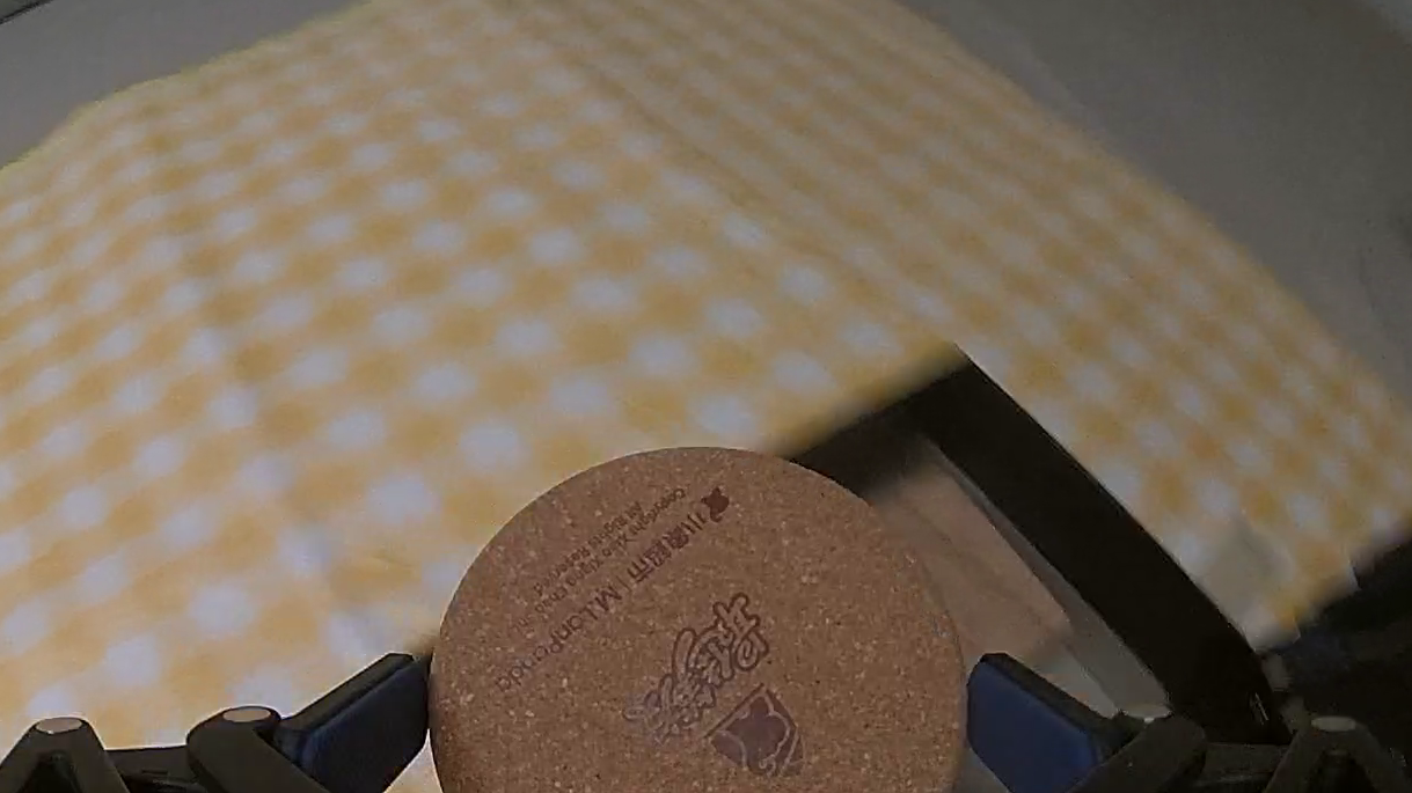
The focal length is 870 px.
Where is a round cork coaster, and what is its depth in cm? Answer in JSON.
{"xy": [696, 681], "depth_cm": 13.1}
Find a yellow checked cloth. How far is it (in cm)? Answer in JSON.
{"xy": [162, 425], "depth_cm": 30.5}
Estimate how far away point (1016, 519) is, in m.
0.286
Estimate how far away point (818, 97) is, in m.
0.481
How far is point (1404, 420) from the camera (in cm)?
37.3
